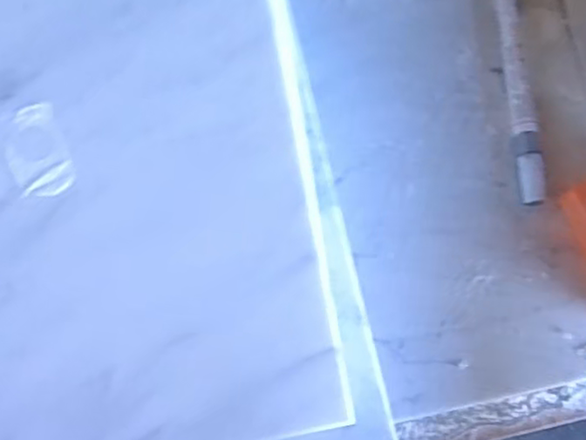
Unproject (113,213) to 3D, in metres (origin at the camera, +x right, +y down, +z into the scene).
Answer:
(-0.071, -0.002, 0.276)

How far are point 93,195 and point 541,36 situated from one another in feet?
1.007

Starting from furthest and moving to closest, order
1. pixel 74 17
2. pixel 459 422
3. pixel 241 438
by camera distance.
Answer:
pixel 459 422, pixel 74 17, pixel 241 438

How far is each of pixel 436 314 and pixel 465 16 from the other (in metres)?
0.198

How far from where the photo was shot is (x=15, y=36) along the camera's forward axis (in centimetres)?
29.6

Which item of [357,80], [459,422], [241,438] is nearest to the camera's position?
[241,438]

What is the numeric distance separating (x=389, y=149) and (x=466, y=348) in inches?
5.21

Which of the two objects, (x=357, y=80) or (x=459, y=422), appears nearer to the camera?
(x=459, y=422)

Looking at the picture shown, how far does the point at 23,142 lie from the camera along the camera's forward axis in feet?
0.931

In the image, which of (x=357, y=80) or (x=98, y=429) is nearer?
(x=98, y=429)

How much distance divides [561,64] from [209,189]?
0.268 meters

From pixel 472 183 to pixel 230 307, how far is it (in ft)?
0.672

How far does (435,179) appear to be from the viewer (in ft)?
1.338

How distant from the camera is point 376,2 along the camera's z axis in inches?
17.36

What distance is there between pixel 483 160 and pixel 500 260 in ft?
0.209

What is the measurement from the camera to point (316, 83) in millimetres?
418

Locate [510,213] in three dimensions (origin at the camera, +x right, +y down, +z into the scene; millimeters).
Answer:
(135, -3, 398)

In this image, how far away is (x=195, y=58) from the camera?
29.1 centimetres

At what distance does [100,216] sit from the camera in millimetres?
275

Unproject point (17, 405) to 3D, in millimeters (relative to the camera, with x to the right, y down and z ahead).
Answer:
(-106, 73, 260)

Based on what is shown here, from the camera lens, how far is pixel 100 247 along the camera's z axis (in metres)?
0.272

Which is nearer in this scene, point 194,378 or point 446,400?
point 194,378

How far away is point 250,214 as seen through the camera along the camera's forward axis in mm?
274
